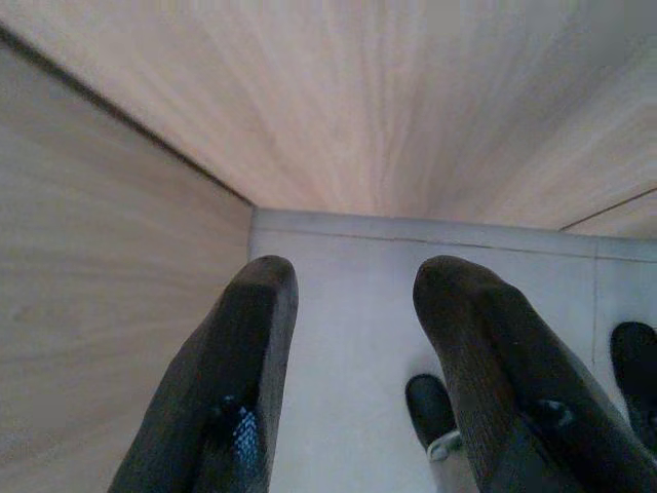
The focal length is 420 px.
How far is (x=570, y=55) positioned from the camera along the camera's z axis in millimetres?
207

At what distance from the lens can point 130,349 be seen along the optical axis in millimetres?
402

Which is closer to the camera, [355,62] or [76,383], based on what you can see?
[355,62]

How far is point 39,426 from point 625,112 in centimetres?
45.5

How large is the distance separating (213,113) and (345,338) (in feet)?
1.50

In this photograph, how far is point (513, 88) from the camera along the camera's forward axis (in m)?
0.24

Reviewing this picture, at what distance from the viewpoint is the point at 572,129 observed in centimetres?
28.8

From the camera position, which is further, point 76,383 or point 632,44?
point 76,383

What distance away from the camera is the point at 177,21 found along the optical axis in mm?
214

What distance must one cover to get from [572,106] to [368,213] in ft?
1.40

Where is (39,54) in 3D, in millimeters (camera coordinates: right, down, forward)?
(-189, -123, 271)

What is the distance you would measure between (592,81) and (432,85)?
86mm

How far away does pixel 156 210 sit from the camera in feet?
1.37

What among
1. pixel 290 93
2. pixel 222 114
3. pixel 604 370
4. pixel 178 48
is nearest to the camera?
pixel 178 48

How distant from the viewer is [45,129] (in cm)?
28.7

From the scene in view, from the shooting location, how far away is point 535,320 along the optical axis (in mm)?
68

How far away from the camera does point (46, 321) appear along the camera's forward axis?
0.31 metres

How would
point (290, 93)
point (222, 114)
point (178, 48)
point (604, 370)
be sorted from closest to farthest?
point (178, 48)
point (290, 93)
point (222, 114)
point (604, 370)

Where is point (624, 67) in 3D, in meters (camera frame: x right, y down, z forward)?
(0.151, -0.091, 0.213)

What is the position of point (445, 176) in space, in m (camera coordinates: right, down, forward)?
(0.117, -0.070, 0.427)

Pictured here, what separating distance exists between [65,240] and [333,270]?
17.39 inches

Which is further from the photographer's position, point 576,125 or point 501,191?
point 501,191
